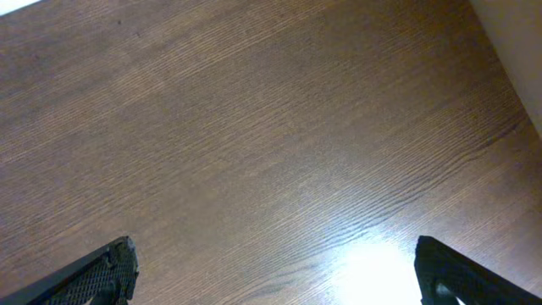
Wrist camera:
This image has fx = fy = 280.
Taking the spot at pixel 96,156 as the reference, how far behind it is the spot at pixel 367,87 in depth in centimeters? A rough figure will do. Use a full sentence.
The distance from the camera to the spot at pixel 367,87 minus the distance to the spot at pixel 96,156 comes out to 5 cm.
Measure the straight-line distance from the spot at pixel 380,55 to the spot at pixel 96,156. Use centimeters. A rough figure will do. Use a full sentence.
A straight line from the spot at pixel 380,55 to the spot at pixel 96,156 would be 36 cm long.
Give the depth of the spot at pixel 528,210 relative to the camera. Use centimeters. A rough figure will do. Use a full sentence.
The estimated depth of the spot at pixel 528,210 from the camera is 37 cm.
